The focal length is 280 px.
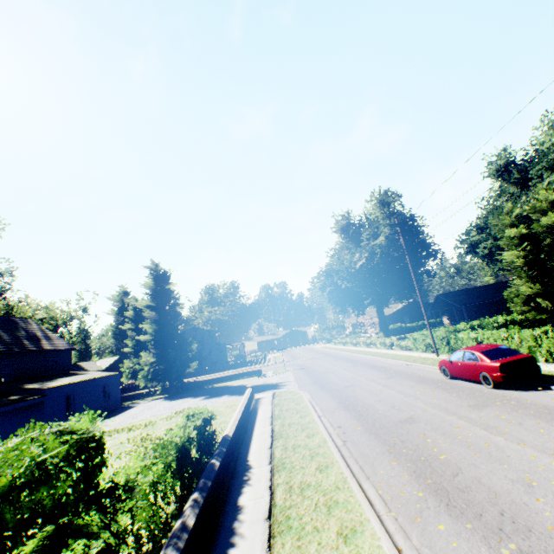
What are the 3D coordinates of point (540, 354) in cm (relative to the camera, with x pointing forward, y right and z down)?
(1423, 1354, 398)

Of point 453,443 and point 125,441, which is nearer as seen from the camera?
point 453,443

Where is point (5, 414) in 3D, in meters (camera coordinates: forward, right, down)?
(19.95, -19.55, 9.88)

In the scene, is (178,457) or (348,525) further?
(178,457)

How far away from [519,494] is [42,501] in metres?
8.45

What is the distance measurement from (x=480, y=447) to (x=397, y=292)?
114 ft

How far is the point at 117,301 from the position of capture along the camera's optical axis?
238 ft

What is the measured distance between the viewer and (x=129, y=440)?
48.5 ft

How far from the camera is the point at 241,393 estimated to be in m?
23.1

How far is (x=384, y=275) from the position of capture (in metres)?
39.5

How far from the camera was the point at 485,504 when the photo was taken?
5309 millimetres

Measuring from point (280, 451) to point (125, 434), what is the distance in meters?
11.9

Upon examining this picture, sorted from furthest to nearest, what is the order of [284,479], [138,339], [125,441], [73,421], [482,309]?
[138,339], [482,309], [125,441], [284,479], [73,421]

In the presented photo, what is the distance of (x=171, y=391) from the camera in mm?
32344

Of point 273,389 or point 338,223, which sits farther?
point 338,223

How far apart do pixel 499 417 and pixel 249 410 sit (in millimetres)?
11654

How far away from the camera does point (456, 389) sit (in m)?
12.9

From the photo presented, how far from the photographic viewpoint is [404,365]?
21.5 meters

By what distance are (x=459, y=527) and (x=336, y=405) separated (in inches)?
371

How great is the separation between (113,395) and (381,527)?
30955mm

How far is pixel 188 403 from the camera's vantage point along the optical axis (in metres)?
22.9

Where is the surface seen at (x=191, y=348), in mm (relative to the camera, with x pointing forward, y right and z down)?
(33312, -10254, 8588)

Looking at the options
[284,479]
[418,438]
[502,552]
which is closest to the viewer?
[502,552]
